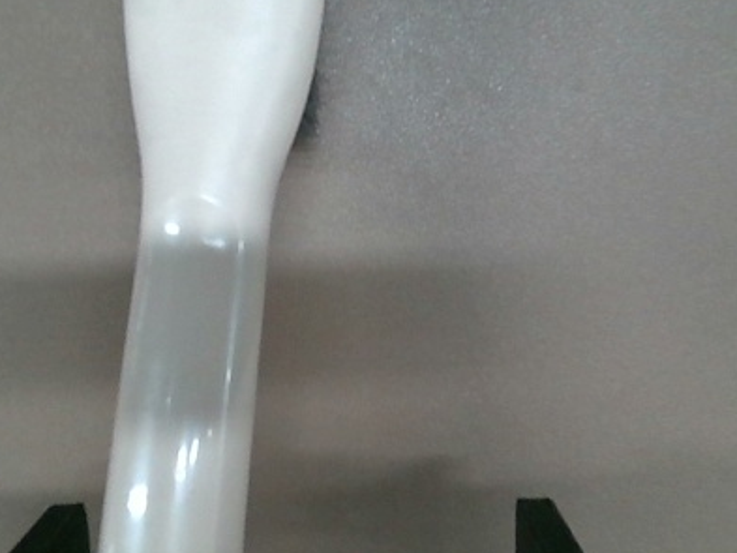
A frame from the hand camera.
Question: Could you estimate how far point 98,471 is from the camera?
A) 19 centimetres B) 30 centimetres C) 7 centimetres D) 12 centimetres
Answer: A

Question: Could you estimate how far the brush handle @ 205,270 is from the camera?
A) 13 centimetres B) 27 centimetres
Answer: A

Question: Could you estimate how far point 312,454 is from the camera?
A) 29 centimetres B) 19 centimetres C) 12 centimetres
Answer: B

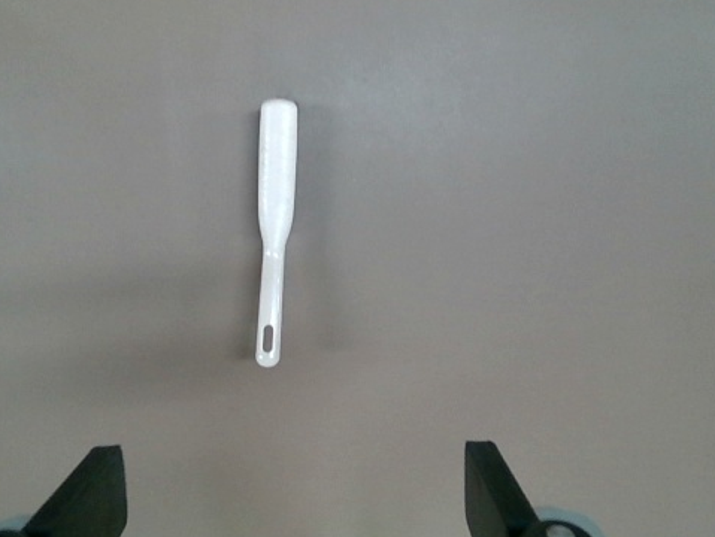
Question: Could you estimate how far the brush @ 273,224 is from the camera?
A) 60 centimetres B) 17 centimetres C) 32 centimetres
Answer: A

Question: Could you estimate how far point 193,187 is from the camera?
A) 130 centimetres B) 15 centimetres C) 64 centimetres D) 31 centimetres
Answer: C

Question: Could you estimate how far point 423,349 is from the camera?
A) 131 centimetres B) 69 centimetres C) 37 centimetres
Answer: B

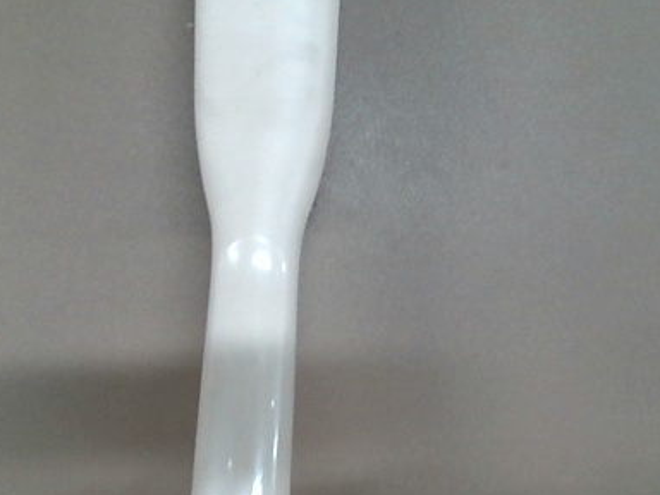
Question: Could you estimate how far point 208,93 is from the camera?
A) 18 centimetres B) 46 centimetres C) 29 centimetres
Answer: A

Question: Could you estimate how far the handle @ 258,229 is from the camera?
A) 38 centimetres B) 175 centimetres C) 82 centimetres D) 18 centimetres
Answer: D

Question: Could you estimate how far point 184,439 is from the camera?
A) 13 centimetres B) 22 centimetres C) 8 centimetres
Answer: B

